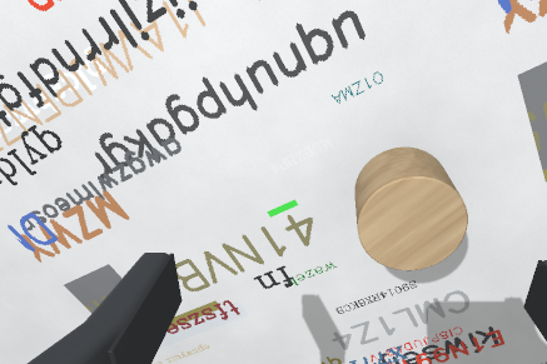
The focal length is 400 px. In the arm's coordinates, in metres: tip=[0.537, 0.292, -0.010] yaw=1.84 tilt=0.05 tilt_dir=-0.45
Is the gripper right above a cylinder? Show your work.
Cylinder: pixel (408, 211)
Where the gripper would land: (347, 165)
Offset right in the image ≈ 0.024 m
Offset up in the image ≈ -0.004 m
Image right, in the arm's axes = (cos(yaw), sin(yaw)) = (cos(1.84), sin(1.84)) = (-0.266, 0.964)
Image up, in the arm's axes = (-sin(yaw), cos(yaw)) = (-0.964, -0.266)
Move = offset right × image right + offset up × image up = 0.024 × (-0.266, 0.964) + (-0.004) × (-0.964, -0.266) = (-0.003, 0.024) m
Target = tip + move = (0.537, 0.292) + (-0.003, 0.024) = (0.534, 0.316) m
Length of the move = √((-0.003)² + 0.024²) = 0.024 m
Lined up (within 0.02 m)? 0.024 ≥ 0.02, so no
